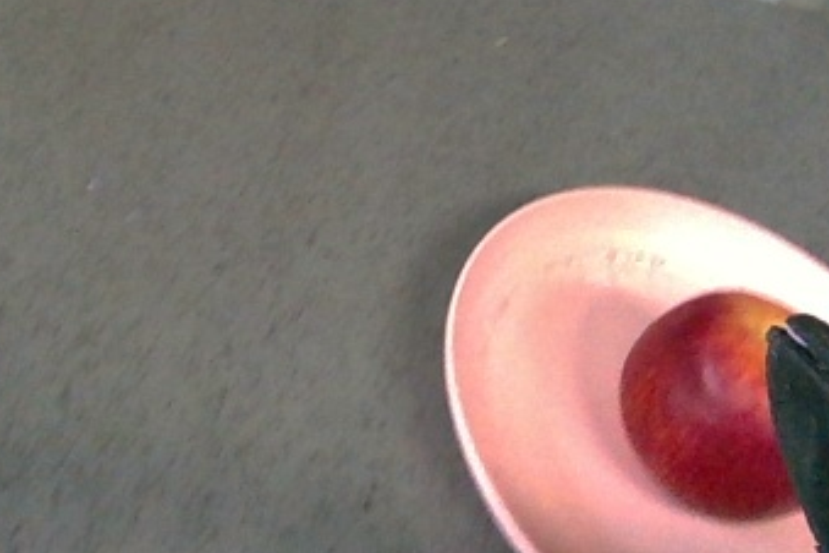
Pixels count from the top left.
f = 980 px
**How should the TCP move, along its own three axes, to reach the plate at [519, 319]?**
9.6 cm to the right, 20.7 cm down, 24.7 cm forward

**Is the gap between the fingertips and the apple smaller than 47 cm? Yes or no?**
yes

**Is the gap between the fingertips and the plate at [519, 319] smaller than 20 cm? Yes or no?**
no

